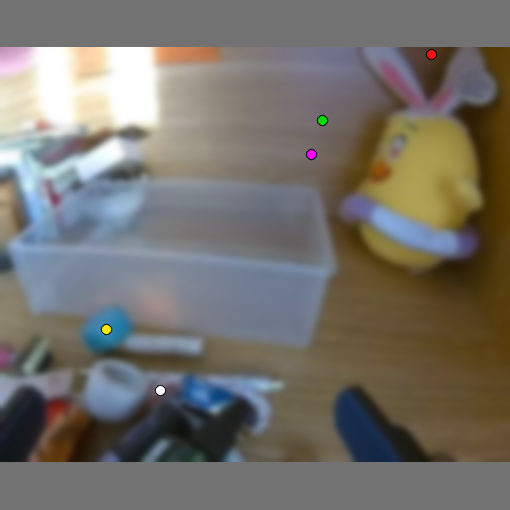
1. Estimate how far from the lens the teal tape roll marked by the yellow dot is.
22.5 cm
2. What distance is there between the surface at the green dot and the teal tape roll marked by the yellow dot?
36.0 cm
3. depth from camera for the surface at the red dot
34.9 cm
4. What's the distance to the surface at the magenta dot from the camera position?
44.4 cm
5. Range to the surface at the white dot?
19.2 cm
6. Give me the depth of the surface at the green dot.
42.0 cm
